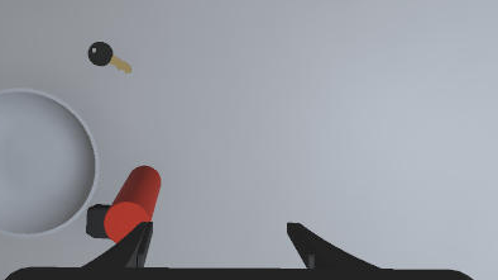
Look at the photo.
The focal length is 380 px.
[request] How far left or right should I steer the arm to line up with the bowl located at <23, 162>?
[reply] 15.1cm to the left, roughly.
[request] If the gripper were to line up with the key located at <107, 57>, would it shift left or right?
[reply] I'm going with left.
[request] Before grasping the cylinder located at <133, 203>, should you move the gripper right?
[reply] No
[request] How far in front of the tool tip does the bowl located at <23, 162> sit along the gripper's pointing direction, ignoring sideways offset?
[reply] Still 16.3cm.
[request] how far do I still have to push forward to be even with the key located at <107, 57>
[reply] 16.4cm forward.
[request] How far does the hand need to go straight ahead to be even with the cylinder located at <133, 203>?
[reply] It's 8.1cm.
